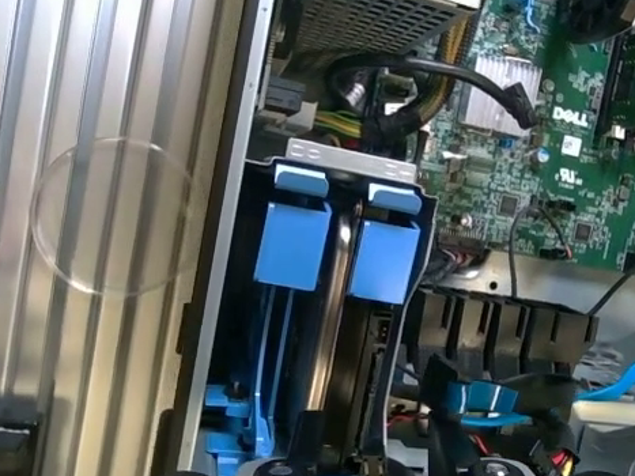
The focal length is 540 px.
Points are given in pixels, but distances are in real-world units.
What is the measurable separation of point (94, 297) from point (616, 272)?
0.349m

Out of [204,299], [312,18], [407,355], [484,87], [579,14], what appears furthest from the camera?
[579,14]

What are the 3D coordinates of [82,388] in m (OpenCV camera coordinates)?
(-0.141, 0.090, 0.326)

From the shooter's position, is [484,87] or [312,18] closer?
[312,18]

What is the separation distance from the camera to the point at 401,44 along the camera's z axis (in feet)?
0.712

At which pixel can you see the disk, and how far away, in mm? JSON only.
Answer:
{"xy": [385, 264], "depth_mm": 181}

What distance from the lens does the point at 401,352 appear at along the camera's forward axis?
0.254m

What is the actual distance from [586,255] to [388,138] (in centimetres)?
19.1

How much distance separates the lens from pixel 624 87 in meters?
0.325

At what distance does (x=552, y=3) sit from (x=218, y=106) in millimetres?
218

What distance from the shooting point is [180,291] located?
0.332 m

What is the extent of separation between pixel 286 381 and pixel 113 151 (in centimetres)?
18.4

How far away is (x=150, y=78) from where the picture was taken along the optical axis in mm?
311

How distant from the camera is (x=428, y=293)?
0.258 meters

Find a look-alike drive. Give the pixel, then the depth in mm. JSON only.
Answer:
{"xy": [295, 248], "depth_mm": 175}

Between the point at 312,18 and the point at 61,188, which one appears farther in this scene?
the point at 61,188

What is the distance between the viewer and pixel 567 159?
34.1 centimetres

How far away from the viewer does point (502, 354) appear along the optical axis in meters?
0.265

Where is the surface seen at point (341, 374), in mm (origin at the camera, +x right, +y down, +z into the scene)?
(9, 48, 191)
